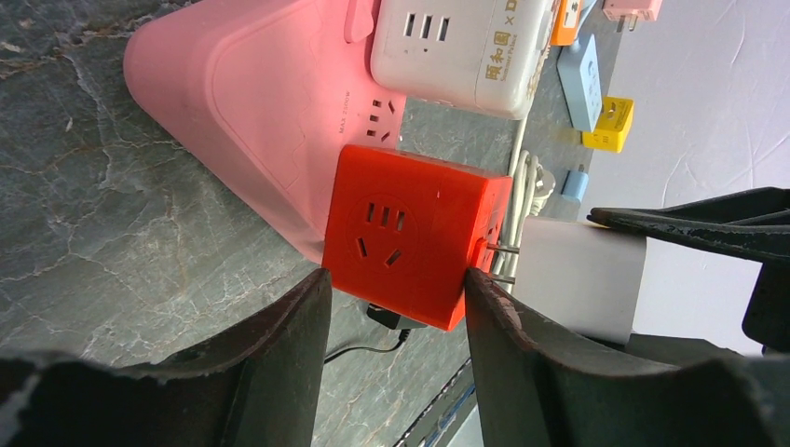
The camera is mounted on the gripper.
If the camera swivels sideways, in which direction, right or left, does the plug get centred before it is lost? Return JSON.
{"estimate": "right"}
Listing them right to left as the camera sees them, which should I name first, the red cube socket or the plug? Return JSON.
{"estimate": "the plug"}
